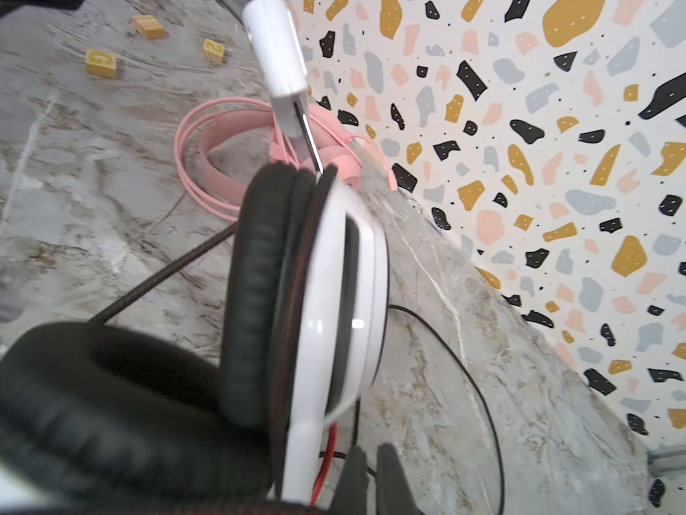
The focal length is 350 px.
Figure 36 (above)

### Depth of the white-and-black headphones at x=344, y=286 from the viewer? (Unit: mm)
128 millimetres.

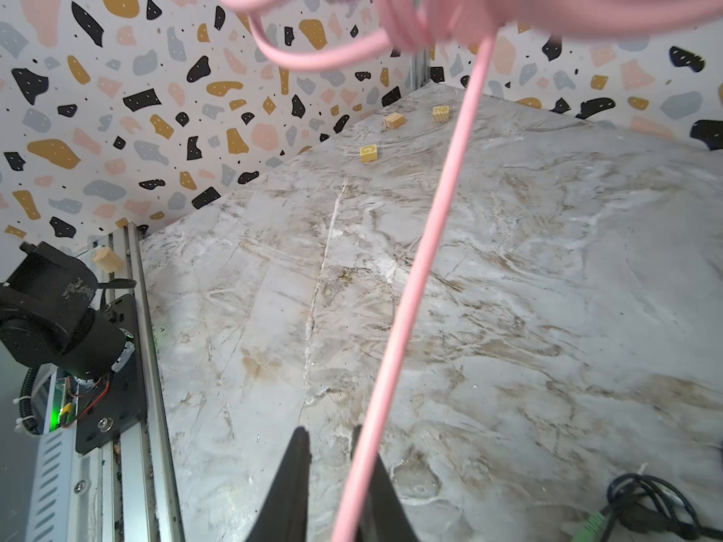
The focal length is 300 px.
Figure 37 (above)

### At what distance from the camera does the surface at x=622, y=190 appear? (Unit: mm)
409 millimetres.

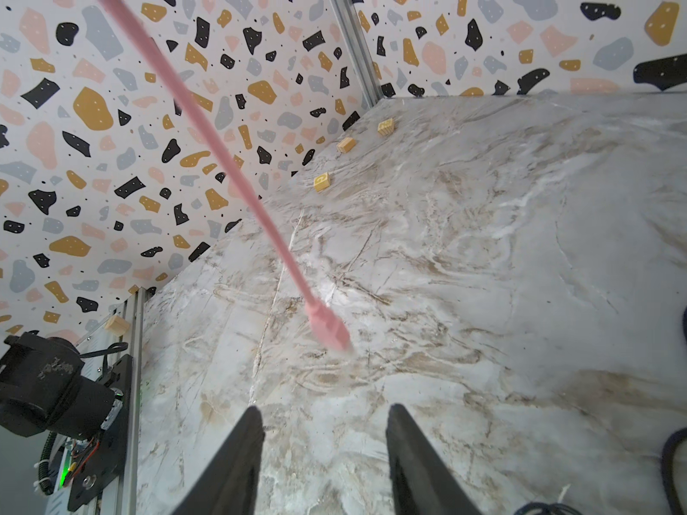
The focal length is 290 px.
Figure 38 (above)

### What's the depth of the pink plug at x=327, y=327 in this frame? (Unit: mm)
330 millimetres.

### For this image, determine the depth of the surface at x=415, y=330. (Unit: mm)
285 millimetres.

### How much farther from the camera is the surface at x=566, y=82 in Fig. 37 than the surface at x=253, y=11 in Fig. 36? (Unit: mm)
421 millimetres.

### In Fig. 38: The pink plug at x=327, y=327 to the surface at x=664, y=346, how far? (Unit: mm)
260 millimetres.

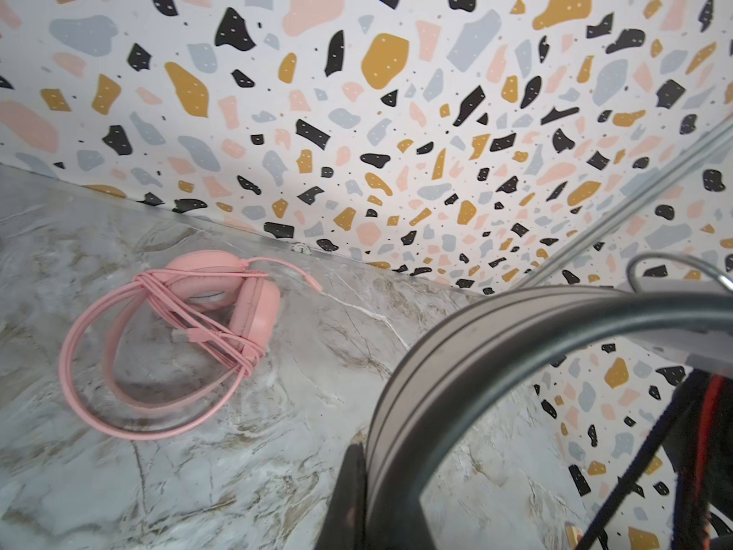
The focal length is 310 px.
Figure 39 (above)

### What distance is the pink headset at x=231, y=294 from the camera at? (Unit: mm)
400 millimetres.

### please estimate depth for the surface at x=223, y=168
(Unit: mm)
500 millimetres.

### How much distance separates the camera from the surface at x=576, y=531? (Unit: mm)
541 millimetres.

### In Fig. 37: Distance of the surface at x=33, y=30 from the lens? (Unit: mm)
375 millimetres.

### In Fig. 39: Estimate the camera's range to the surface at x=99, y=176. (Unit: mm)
480 millimetres.

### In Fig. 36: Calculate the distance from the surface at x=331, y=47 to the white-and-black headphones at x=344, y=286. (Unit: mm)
610 millimetres.

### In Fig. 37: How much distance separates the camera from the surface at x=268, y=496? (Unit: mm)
66 millimetres.

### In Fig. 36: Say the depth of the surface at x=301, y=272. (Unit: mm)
118 millimetres.

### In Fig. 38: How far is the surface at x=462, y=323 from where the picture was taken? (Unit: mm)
271 millimetres.

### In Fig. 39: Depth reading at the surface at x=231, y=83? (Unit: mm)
415 millimetres.

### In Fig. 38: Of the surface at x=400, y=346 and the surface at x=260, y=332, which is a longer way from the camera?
The surface at x=260, y=332.

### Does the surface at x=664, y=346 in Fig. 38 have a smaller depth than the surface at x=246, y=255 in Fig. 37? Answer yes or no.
Yes.

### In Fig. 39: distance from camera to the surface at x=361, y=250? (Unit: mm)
681 millimetres.

